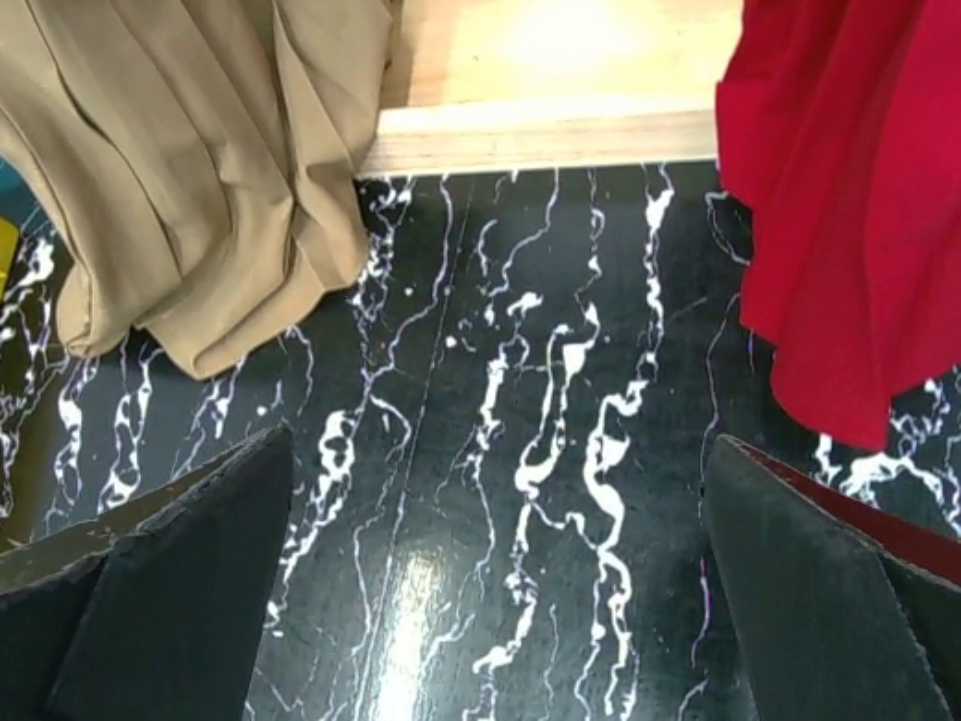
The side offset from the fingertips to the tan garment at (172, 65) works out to sixteen centimetres left.
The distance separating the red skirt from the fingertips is fifteen centimetres.
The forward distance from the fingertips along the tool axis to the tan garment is twenty-seven centimetres.
